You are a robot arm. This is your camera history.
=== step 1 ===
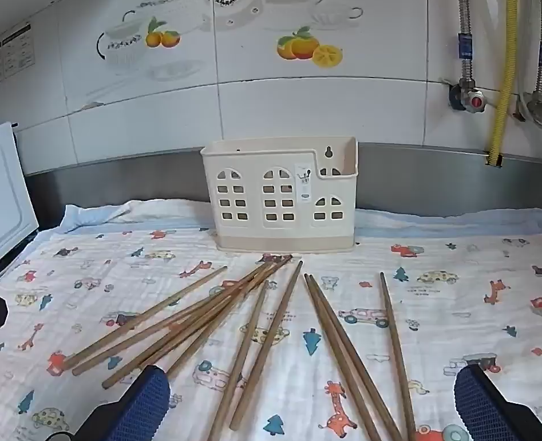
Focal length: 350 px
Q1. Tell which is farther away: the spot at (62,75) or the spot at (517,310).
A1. spot at (62,75)

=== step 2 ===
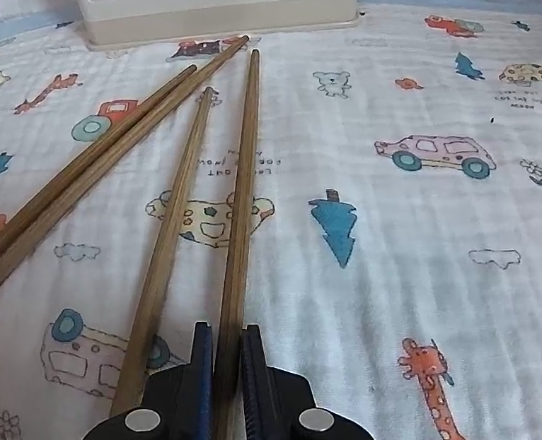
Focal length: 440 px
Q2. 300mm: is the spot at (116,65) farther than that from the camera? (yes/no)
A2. No.

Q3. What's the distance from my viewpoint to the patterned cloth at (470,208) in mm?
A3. 166

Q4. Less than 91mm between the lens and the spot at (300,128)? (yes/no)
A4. No.

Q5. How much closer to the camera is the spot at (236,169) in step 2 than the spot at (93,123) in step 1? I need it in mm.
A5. 428

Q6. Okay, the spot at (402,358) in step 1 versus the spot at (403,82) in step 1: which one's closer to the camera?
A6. spot at (402,358) in step 1

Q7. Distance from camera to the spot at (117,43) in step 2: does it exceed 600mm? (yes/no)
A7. No.

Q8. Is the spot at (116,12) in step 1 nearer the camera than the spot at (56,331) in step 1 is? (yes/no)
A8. No.

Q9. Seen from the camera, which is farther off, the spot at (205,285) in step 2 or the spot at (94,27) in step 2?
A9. spot at (94,27) in step 2

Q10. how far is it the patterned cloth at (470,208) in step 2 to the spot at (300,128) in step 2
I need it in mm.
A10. 84

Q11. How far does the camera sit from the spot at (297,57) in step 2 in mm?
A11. 242

